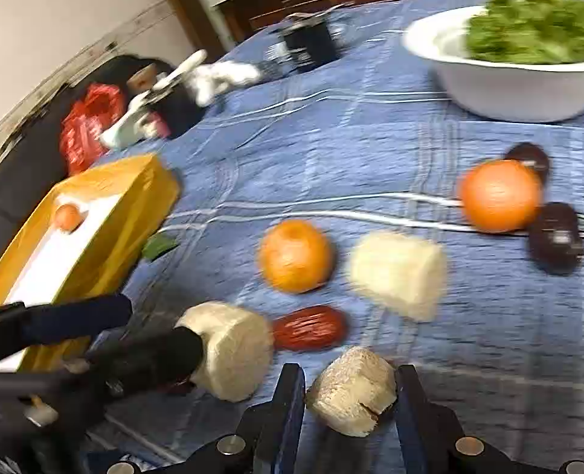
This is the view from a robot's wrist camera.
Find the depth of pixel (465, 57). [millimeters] About 224 mm.
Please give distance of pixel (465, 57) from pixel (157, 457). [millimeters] About 307 mm.
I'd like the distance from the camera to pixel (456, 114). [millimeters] About 221 mm.
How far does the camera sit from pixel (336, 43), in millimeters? About 373 mm.
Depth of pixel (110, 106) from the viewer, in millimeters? About 805 mm.
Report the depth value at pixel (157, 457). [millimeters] About 140 mm.
